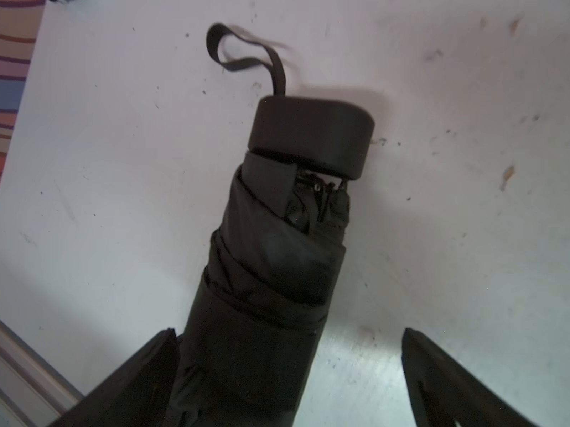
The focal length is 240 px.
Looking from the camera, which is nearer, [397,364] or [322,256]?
[322,256]

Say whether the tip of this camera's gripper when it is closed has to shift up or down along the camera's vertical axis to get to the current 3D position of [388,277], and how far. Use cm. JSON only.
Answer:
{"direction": "up", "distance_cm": 1.9}

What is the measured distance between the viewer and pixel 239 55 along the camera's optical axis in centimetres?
14.0

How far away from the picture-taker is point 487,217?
0.355 feet

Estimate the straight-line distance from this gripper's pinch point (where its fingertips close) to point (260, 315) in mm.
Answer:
17

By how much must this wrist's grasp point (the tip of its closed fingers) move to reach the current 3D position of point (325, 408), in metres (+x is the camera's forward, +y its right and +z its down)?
(0.034, 0.021, 0.049)

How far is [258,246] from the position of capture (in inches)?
3.45

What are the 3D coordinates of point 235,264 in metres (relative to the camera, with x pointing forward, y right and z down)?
(0.096, -0.020, 0.019)

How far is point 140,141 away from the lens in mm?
161

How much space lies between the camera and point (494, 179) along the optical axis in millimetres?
107

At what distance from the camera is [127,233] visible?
0.540 ft

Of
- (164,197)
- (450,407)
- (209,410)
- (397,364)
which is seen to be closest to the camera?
(450,407)

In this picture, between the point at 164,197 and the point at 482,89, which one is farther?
the point at 164,197

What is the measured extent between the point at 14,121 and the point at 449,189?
322mm

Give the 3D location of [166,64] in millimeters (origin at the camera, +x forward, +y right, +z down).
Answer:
(155, -77, -91)

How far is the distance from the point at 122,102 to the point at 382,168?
0.175 metres

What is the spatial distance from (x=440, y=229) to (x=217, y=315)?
0.107 m

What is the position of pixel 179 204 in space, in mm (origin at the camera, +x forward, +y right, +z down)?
(153, -67, -6)

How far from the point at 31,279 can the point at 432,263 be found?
0.283 metres

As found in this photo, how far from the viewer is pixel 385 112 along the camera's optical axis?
119 mm

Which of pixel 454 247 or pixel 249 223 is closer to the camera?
pixel 249 223

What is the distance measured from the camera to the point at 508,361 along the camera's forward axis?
10.7 cm

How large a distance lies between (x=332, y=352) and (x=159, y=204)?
13.4cm

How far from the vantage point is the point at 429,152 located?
11.4 cm

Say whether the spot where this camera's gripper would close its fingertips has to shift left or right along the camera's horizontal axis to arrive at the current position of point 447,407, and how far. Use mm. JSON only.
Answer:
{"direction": "right", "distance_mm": 47}

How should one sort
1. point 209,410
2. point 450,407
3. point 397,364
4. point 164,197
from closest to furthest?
point 450,407 → point 209,410 → point 397,364 → point 164,197

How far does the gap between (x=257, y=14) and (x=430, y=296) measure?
0.171 metres
